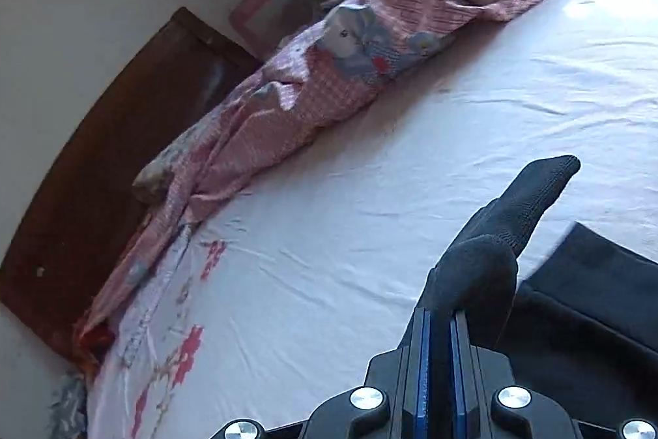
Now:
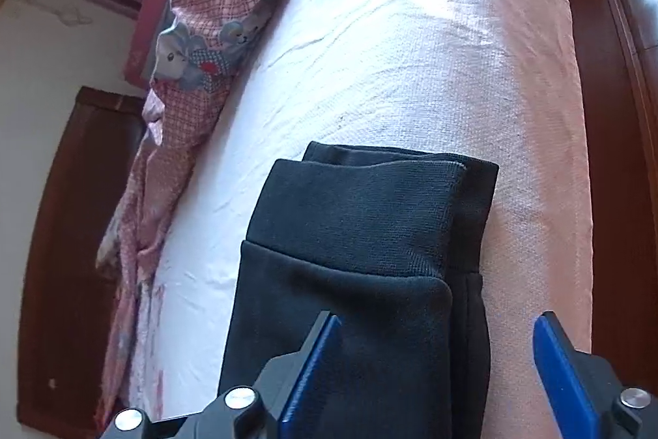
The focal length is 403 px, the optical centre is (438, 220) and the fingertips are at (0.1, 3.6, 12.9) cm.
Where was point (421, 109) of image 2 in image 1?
out of view
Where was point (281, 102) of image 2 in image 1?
[505, 152]
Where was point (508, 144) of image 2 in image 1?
out of view
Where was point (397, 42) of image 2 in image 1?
out of view
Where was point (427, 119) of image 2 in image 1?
out of view
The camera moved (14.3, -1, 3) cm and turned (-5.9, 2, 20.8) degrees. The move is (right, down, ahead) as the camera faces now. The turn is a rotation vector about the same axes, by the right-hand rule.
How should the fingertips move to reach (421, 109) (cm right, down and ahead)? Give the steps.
Same point in image 1: out of view, so can't triangulate
Depth by eye ≈ 19.3 cm
Right of the camera = (x - centre x) * depth / focal length = (421 - 438) * 19.3 / 403 = -0.8 cm
Down from the camera = (y - centre y) * depth / focal length = (109 - 220) * 19.3 / 403 = -5.3 cm
Offset = (right, down, depth) - fingertips = (-0.8, -5.3, 19.3) - (0.1, 3.6, 12.9) = (-0.9, -8.9, 6.4) cm
Is that point where the fingertips would close? no
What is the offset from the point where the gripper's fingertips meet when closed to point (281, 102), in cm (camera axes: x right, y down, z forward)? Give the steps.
Same point in image 1: (505, 152)
Lens distortion: too large to triangulate
Depth by eye ≈ 30.0 cm
Right of the camera ≈ -12.7 cm
Down from the camera ≈ -9.6 cm
Offset = (right, down, depth) - fingertips = (-12.7, -9.6, 30.0) - (0.1, 3.6, 12.9) = (-12.8, -13.2, 17.1) cm
Is that point where the fingertips would close? no
